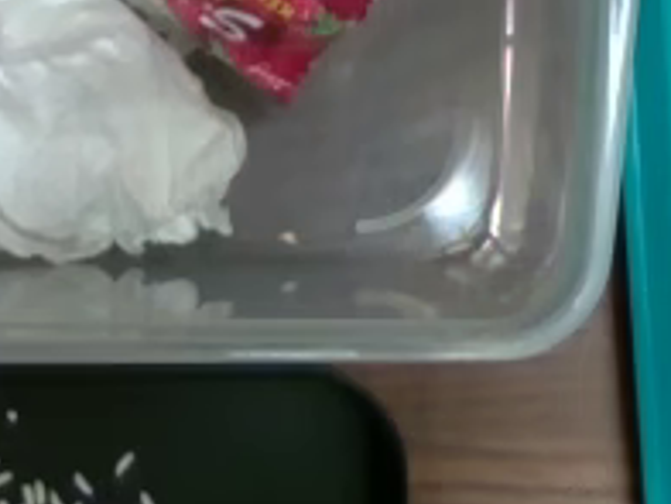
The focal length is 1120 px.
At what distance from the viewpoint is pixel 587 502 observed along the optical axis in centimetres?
29.8

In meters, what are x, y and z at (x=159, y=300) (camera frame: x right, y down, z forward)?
(-0.041, 0.011, 0.285)

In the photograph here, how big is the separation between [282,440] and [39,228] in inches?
3.21

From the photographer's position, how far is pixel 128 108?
0.866 ft

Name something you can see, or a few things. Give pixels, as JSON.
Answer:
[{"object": "clear tub", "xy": [480, 248]}]

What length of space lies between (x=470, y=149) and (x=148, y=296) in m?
0.088

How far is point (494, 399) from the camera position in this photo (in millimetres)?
299

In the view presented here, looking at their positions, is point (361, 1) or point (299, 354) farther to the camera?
point (361, 1)

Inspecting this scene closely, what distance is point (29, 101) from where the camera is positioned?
0.265 meters

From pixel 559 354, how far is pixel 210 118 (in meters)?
0.111

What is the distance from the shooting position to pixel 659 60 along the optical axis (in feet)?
0.948

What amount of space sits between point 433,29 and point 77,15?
0.087 meters

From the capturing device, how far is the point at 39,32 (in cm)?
26.6

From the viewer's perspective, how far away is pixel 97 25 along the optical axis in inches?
10.45

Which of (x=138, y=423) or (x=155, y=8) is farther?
(x=138, y=423)

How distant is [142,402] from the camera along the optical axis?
303mm

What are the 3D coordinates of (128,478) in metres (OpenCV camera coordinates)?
(-0.051, 0.058, 0.303)
